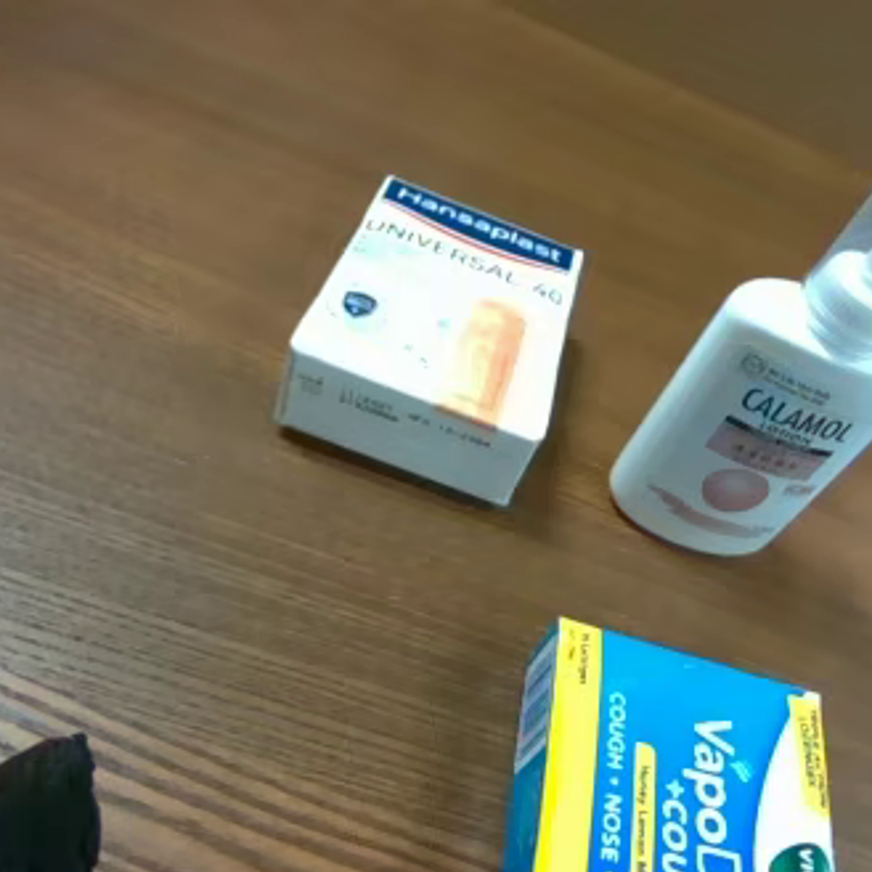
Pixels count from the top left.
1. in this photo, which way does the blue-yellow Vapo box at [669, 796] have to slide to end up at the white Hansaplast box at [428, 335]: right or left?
left
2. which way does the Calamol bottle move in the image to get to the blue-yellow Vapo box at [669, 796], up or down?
down
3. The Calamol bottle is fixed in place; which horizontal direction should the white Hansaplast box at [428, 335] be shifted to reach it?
right
